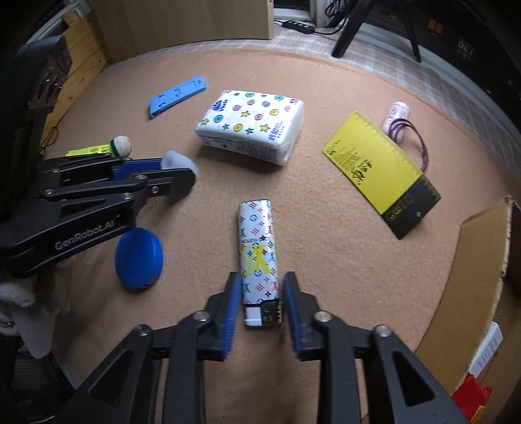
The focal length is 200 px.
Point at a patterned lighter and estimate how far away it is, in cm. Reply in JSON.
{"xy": [261, 301], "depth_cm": 11.7}
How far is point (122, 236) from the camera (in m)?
0.142
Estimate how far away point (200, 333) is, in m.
0.070
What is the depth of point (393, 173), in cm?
12.2
